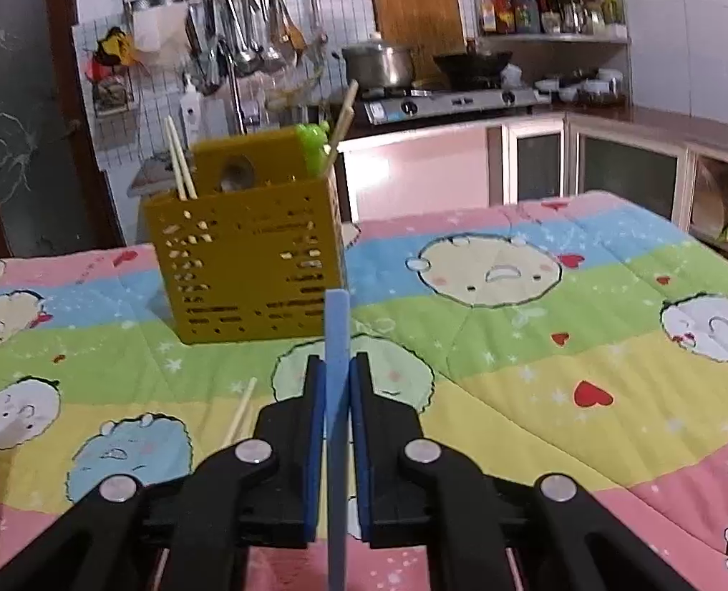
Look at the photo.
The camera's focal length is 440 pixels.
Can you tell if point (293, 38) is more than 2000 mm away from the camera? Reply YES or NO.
NO.
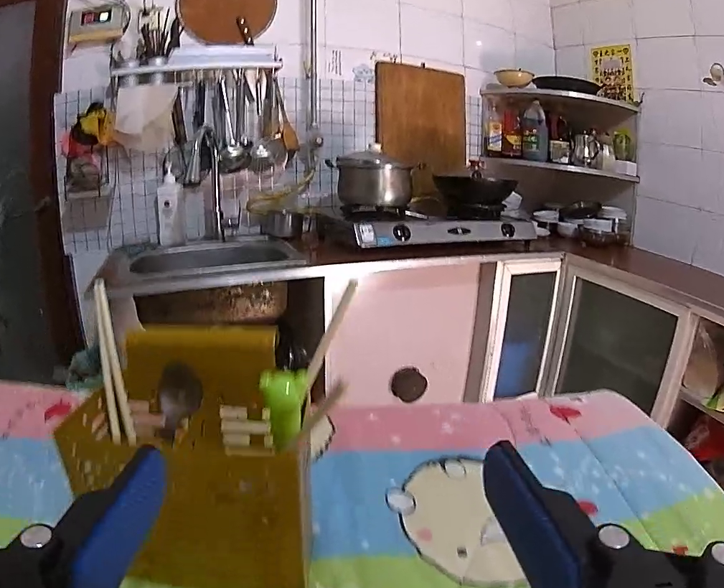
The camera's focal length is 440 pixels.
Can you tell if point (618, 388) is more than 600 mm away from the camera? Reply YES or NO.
YES.
